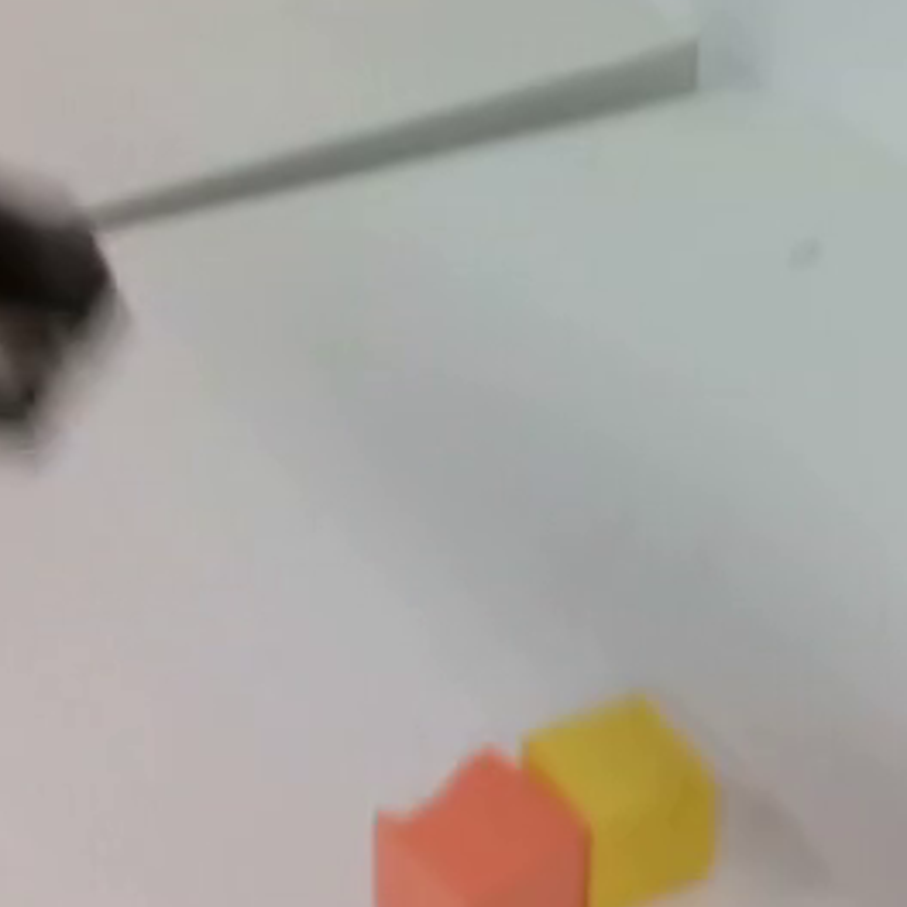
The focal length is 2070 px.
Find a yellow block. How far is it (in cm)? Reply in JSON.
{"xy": [630, 774], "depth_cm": 49.4}
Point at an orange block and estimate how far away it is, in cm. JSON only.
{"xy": [482, 870], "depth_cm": 46.5}
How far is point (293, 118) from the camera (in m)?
0.85
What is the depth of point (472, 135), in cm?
88.0
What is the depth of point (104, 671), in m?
0.56
